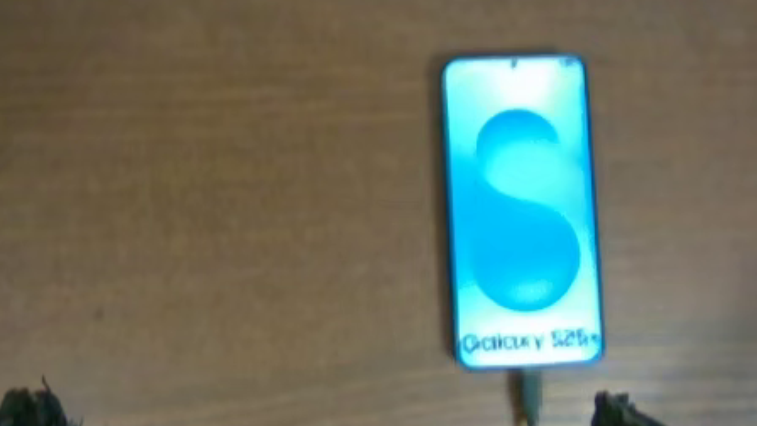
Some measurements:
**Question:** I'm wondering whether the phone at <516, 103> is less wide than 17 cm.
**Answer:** yes

